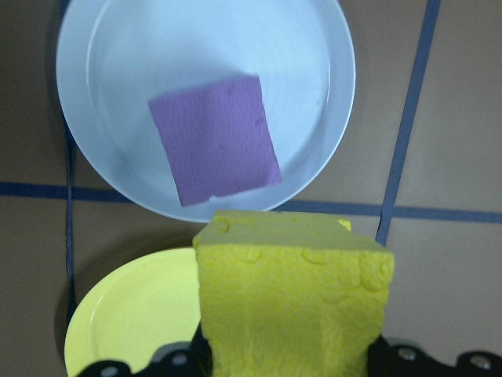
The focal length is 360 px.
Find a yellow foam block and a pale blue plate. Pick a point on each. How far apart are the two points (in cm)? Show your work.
Yellow foam block: pixel (294, 294), depth ≈ 11.7 cm
Pale blue plate: pixel (118, 47), depth ≈ 25.5 cm
Gap in the image plane ≈ 17.2 cm
Depth gap = 25.5 - 11.7 = 13.8 cm
Distance = sqrt(gap in the image plane^2 + depth gap^2) = sqrt(17.2^2 + 13.8^2) = 22.1 cm
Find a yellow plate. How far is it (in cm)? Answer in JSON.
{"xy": [129, 326], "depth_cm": 30.8}
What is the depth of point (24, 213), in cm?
28.0
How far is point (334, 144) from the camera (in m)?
0.27
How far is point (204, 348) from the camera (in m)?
0.12
